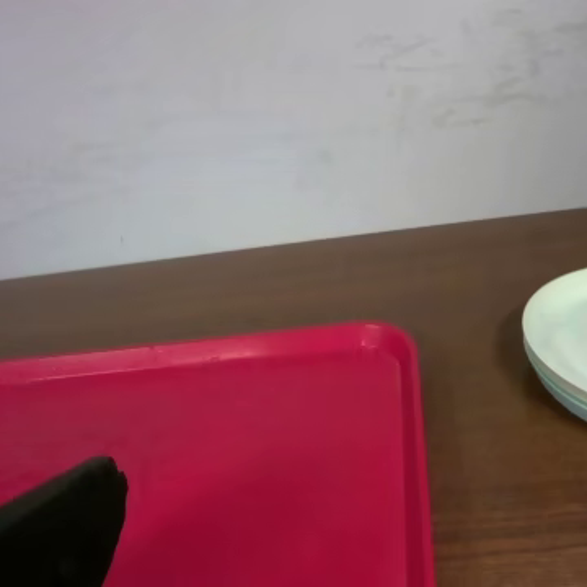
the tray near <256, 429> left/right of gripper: left
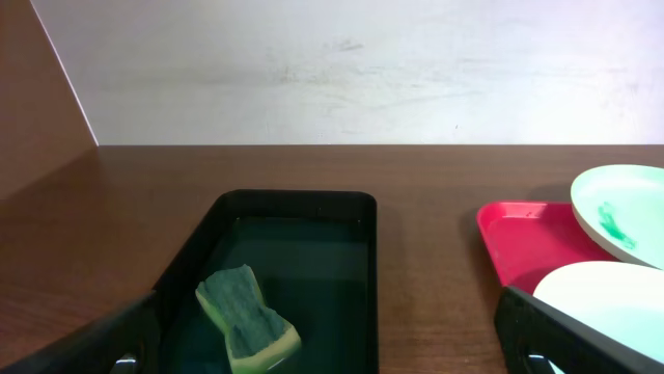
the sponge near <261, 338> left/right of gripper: left
